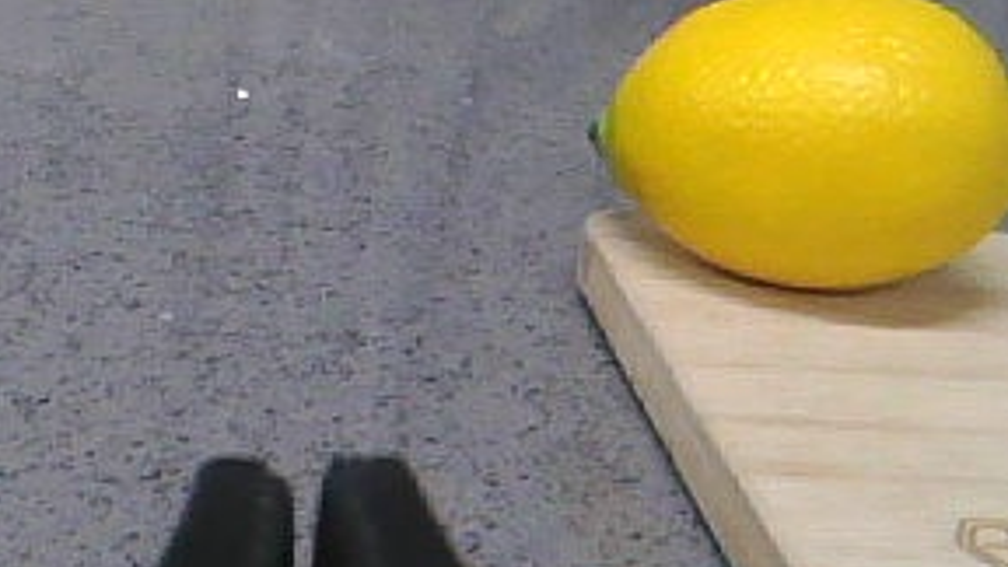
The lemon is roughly 72 mm across.
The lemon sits 346 mm from the camera.
